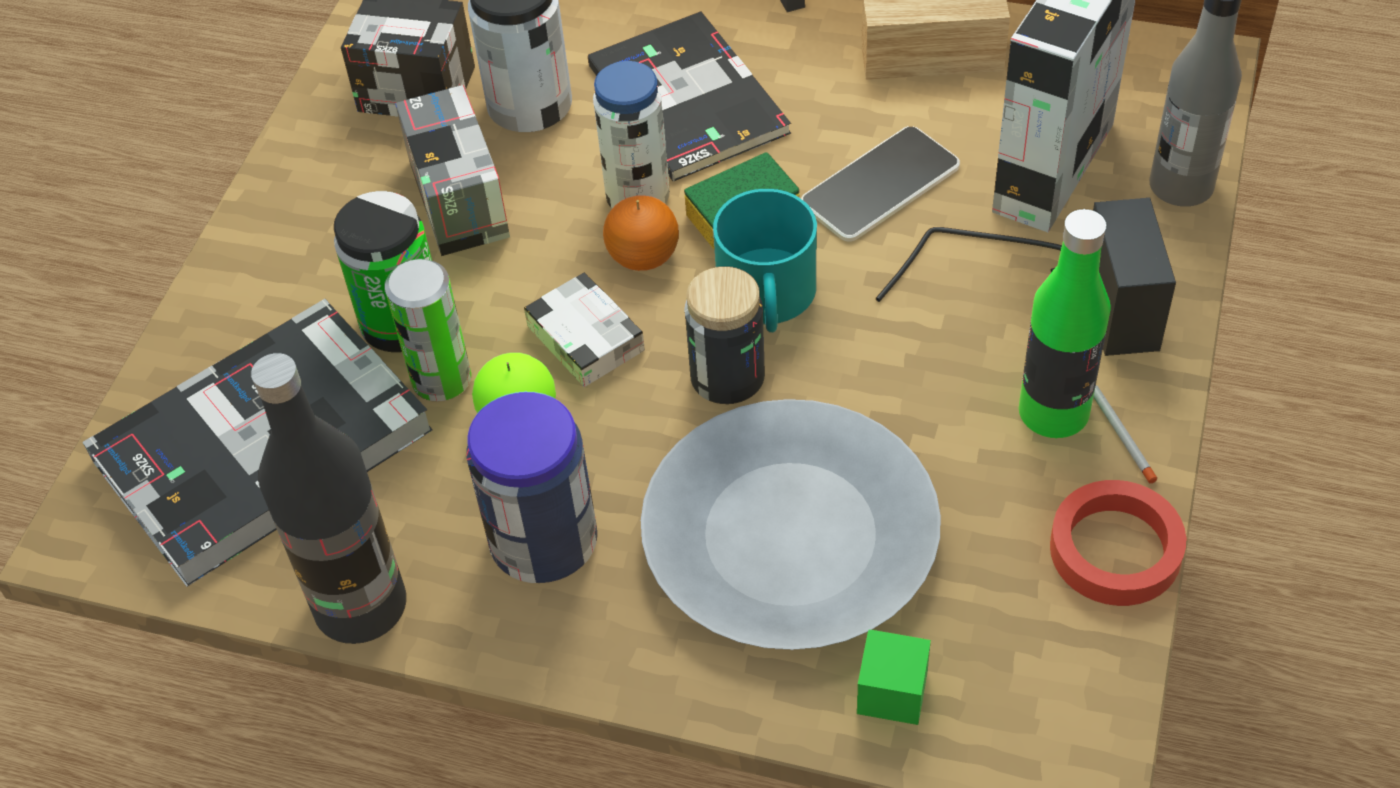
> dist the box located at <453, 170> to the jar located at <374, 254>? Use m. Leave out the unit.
0.16
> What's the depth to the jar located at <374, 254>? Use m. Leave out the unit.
1.55
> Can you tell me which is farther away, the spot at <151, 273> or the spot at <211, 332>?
spot at <151, 273>
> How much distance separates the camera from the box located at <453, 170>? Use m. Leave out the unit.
1.68
